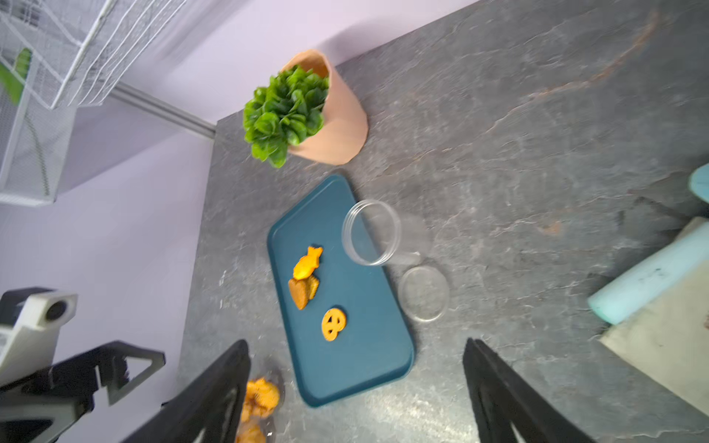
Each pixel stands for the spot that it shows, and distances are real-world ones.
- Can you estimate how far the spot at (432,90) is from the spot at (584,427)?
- Approximately 396 millimetres
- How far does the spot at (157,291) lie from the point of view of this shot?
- Approximately 628 millimetres
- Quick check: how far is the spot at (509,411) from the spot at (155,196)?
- Approximately 800 millimetres
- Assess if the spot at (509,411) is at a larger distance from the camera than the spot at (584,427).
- No
